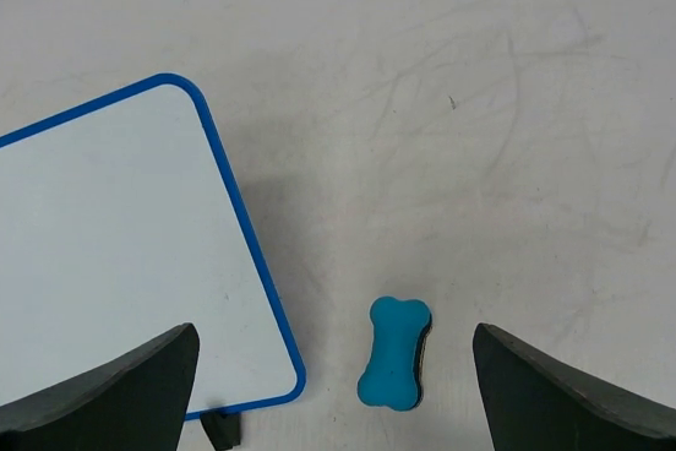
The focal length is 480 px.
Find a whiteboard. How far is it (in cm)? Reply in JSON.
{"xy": [98, 231], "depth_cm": 29.9}
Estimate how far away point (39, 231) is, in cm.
30.9
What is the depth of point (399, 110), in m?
0.378
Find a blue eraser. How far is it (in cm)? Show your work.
Pixel: (390, 384)
Edge pixels: (387, 405), (401, 301)
Apparent size = sqrt((401 - 387)^2 + (405 - 301)^2) = 105 px
Physical size: about 6.7 cm
Distance from the camera = focal length * physical size / apparent size = 480 * 6.7 / 105 = 30.6 cm
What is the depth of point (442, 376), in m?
0.312
